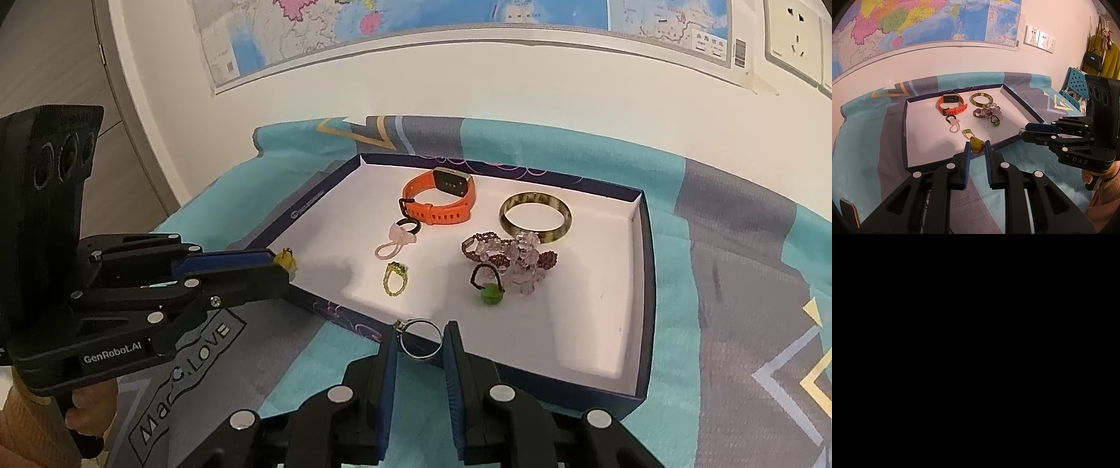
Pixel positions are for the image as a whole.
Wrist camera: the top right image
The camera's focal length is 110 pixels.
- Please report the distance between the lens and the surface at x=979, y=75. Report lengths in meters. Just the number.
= 0.369
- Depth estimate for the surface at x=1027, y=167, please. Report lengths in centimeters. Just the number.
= 17.6
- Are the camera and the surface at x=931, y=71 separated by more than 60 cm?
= no
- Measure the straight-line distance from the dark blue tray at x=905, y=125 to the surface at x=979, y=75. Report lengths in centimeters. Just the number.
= 28.9
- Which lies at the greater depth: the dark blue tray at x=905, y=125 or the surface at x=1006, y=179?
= dark blue tray at x=905, y=125
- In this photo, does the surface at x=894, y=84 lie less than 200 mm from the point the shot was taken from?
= no
